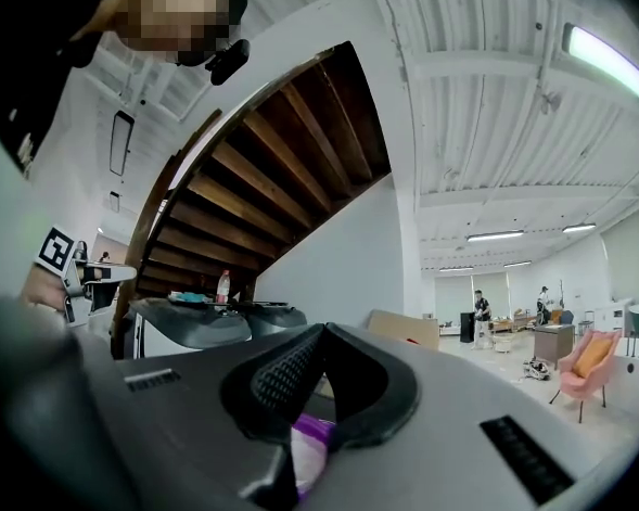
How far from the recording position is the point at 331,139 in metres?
1.116

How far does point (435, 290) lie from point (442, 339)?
189.9cm

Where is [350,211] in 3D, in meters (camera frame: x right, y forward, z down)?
(0.326, 1.642, -0.462)

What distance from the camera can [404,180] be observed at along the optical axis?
143.0cm

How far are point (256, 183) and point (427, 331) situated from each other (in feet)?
5.576

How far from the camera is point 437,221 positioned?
240.6 centimetres

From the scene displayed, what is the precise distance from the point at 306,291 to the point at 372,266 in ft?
2.330

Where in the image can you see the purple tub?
[311,450]

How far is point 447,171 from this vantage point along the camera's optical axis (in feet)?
4.696

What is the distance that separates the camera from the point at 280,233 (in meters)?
1.631

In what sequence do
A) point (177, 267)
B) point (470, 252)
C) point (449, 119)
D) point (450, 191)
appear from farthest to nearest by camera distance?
point (470, 252)
point (450, 191)
point (177, 267)
point (449, 119)

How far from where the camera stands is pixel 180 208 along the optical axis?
3.204 ft

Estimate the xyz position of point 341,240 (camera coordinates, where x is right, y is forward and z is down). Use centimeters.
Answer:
(21.7, 162.7, -15.2)

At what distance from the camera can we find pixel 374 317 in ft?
4.203

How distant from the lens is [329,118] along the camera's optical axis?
3.076 feet

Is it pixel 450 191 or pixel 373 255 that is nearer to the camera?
pixel 373 255

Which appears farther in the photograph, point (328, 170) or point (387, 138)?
point (328, 170)

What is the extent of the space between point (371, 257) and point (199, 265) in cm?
171.2
